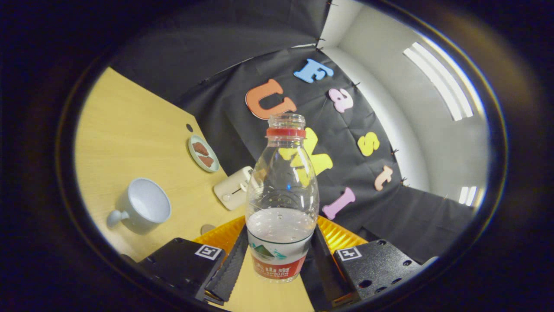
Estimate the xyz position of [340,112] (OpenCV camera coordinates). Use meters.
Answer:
(0.477, -0.443, 1.006)

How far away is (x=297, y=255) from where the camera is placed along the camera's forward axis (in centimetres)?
9.7

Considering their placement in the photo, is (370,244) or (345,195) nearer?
(370,244)

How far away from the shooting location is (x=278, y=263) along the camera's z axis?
9.4 centimetres

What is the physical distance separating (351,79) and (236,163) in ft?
4.62

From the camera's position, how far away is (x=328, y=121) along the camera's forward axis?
3.210ft

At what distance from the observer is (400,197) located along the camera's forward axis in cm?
101.3

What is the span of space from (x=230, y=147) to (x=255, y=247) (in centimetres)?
80.0

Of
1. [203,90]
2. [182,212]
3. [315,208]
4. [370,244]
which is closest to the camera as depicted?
[370,244]

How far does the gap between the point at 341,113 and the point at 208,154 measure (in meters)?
1.00

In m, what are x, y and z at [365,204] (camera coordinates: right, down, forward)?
(0.740, 0.431, 1.029)

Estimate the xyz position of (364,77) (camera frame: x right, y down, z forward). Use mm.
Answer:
(967, -1114, 1145)

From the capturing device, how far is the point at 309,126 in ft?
3.10

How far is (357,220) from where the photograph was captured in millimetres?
1009

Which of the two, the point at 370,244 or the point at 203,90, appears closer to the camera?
the point at 370,244

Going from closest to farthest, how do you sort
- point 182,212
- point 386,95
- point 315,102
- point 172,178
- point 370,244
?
point 370,244 → point 182,212 → point 172,178 → point 315,102 → point 386,95

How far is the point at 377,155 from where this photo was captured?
42.35 inches

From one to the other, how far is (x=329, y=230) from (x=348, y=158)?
1023mm

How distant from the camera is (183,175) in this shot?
0.37m

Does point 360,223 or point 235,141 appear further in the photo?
point 360,223

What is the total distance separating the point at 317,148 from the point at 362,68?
144.5 centimetres

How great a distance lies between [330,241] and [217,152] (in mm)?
846

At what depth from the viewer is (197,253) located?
0.06m
